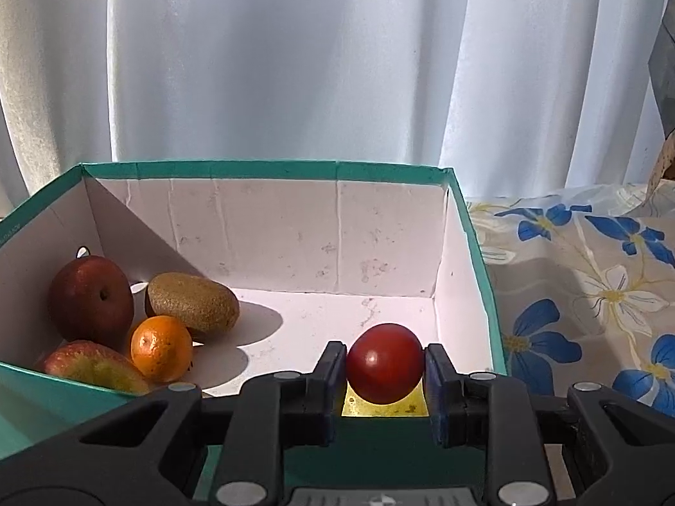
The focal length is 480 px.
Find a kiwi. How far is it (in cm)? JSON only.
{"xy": [207, 307], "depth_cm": 29.8}
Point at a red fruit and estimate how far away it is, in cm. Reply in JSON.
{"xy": [385, 356], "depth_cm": 12.8}
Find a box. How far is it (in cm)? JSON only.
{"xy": [325, 252], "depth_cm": 34.8}
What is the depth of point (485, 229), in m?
0.458
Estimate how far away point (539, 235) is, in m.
0.449
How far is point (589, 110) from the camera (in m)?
0.475
